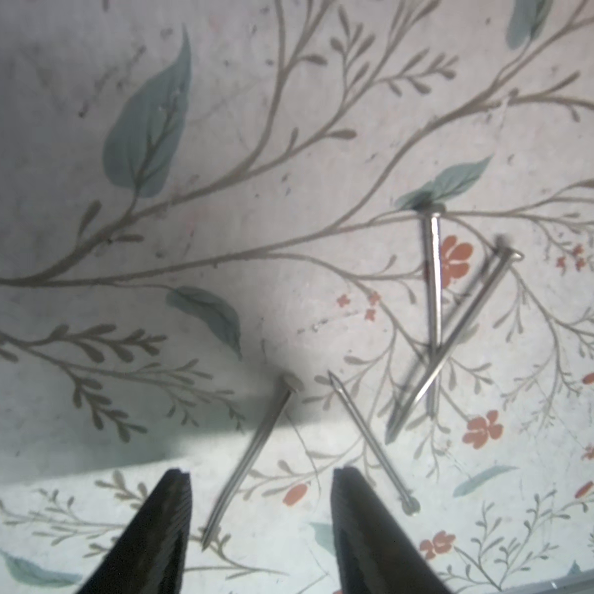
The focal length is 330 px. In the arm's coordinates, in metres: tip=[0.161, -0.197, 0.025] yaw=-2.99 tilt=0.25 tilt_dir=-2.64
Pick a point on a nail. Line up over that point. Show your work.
Nail: at (506, 254)
Spot straight below the gripper: (246, 443)
Error right in the image ≈ 0.081 m
Error up in the image ≈ 0.055 m
Image right, in the arm's axes = (cos(yaw), sin(yaw)) = (cos(-2.99), sin(-2.99)) = (-0.989, -0.151)
Image up, in the arm's axes = (-sin(yaw), cos(yaw)) = (0.151, -0.989)
Move = error right × image right + error up × image up = 0.081 × (-0.989, -0.151) + 0.055 × (0.151, -0.989) = (-0.072, -0.067) m
Target = tip + move = (0.161, -0.197) + (-0.072, -0.067) = (0.089, -0.264) m
Length of the move = √((-0.072)² + (-0.067)²) = 0.098 m
Lined up to begin with (within 0.02 m)? 0.098 ≥ 0.02, so no
